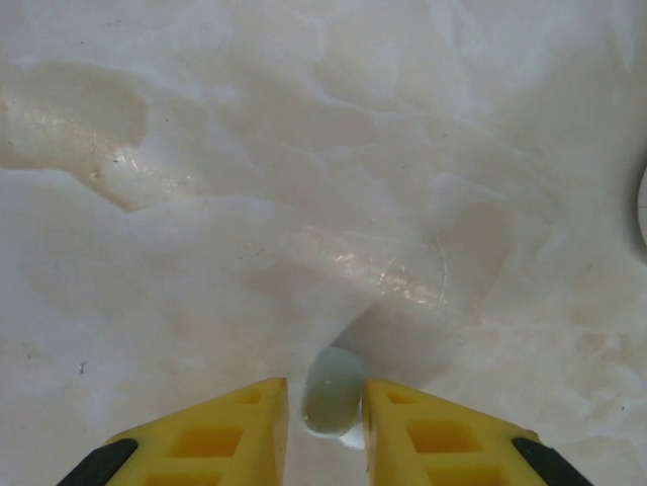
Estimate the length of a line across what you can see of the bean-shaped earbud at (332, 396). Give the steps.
Physical size ≈ 2.2 cm
Edges: (326, 435), (340, 348)
Size in the image = sqrt((340 - 326)^2 + (435 - 348)^2) = 88 px
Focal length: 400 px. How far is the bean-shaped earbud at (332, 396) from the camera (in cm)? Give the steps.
Distance from the camera = focal length * physical size / size in the image = 400 * 2.2 / 88 = 10.0 cm
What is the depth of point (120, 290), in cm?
9.3
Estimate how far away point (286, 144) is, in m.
0.095
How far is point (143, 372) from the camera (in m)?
0.096
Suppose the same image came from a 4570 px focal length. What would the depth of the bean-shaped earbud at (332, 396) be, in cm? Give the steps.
Distance from the camera = focal length * physical size / size in the image = 4570 * 2.2 / 88 = 114.2 cm
